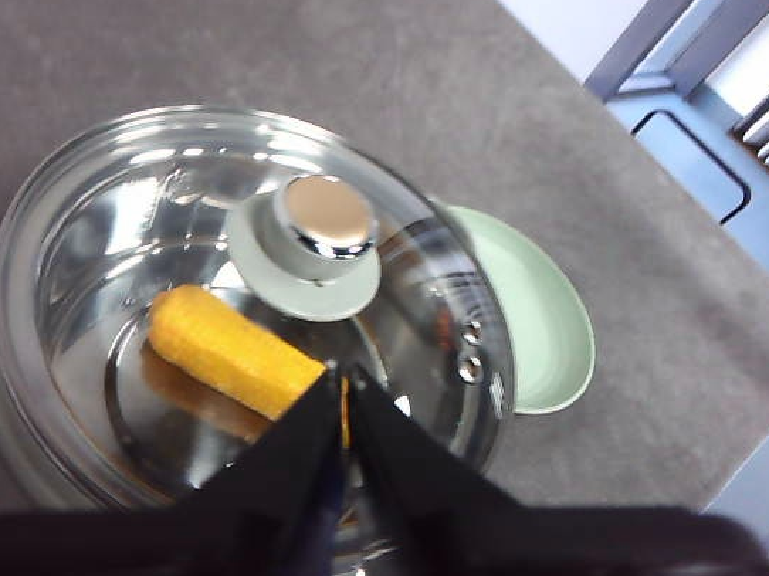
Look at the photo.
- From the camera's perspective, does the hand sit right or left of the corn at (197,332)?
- right
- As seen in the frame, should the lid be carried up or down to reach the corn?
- down
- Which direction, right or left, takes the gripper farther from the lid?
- right
